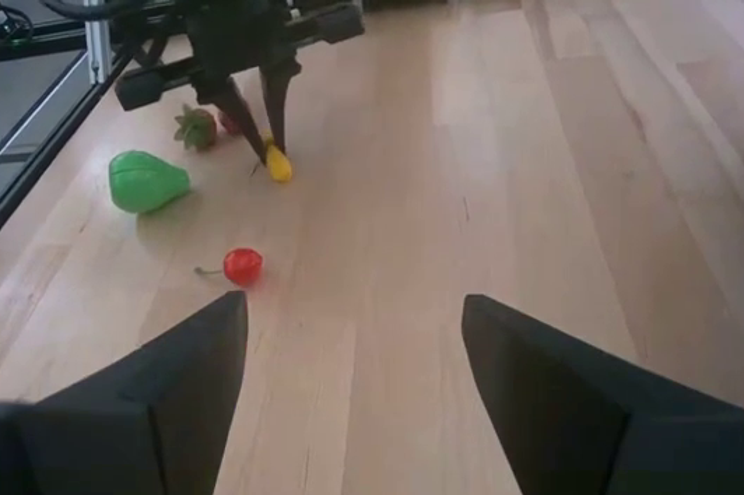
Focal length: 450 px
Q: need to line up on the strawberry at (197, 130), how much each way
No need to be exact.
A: 0.11 m to the left, 0.01 m up
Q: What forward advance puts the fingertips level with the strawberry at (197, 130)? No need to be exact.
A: 0.32 m
